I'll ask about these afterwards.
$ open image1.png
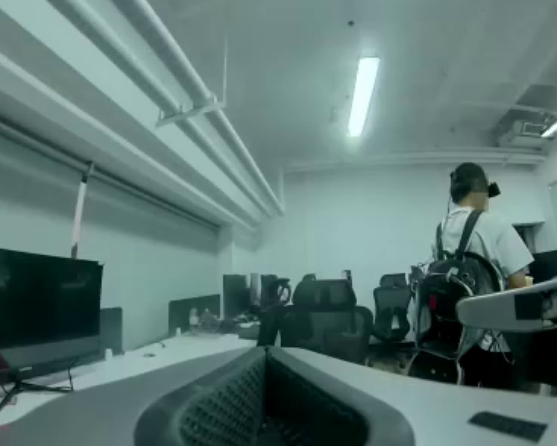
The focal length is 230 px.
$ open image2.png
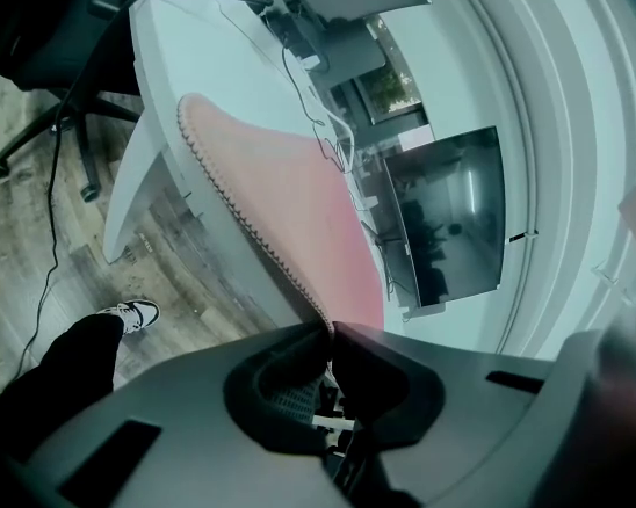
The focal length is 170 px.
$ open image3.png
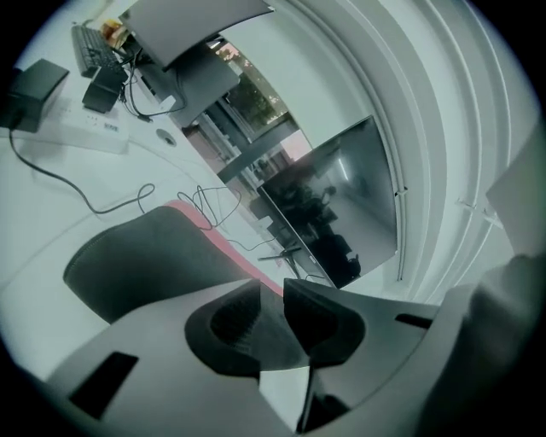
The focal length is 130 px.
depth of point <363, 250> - 0.4 m
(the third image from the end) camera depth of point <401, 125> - 3.0 m
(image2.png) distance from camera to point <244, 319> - 0.9 m
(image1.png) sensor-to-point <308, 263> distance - 3.3 m
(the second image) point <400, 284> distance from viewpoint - 0.8 m
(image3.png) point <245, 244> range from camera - 0.3 m
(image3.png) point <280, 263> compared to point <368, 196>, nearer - point <368, 196>
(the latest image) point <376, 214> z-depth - 0.4 m
